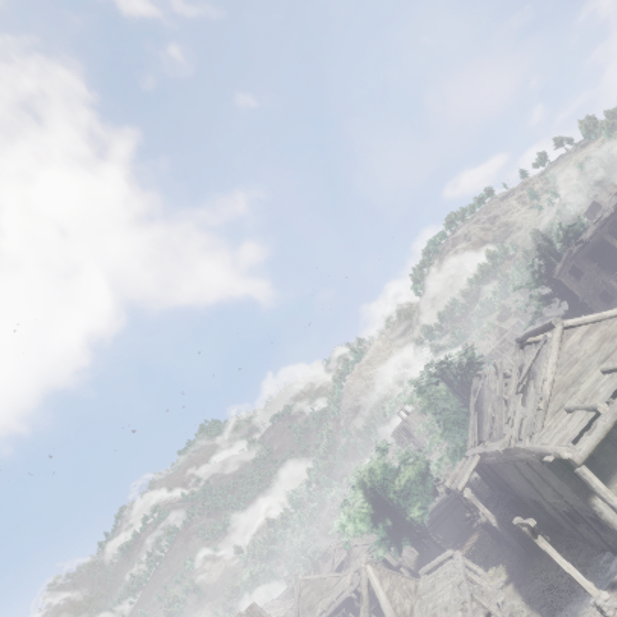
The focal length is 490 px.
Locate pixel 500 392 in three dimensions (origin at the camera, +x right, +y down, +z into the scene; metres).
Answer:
(10.88, 4.81, 25.78)

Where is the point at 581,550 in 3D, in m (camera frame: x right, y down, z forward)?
(13.98, 12.41, 21.94)

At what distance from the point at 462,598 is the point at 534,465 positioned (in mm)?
6682

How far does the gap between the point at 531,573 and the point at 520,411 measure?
35.6 ft

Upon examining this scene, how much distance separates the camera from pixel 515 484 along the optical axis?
79.7 ft

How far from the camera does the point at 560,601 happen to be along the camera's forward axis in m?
20.2

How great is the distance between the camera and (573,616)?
61.3 feet

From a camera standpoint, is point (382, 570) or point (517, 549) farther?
point (517, 549)

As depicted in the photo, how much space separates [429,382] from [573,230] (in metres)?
19.2

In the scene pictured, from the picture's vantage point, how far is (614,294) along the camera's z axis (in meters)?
33.1

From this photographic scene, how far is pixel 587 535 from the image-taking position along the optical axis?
19738mm

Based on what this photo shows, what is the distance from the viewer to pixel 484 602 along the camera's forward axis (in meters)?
20.7

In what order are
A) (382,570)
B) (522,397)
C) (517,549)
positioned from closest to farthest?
(522,397) < (382,570) < (517,549)

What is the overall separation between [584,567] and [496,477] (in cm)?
709

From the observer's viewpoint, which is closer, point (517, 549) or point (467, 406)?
point (517, 549)

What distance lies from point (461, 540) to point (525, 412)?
2785 centimetres

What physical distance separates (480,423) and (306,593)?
97.2 feet

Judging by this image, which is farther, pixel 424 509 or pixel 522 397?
pixel 424 509

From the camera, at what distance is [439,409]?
126ft

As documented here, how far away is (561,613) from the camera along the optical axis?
63.9 feet

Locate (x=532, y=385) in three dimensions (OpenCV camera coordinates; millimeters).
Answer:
(9658, 3338, 19547)

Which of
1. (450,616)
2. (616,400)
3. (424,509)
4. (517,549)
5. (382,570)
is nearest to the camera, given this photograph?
(616,400)

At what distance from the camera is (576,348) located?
62.6 ft
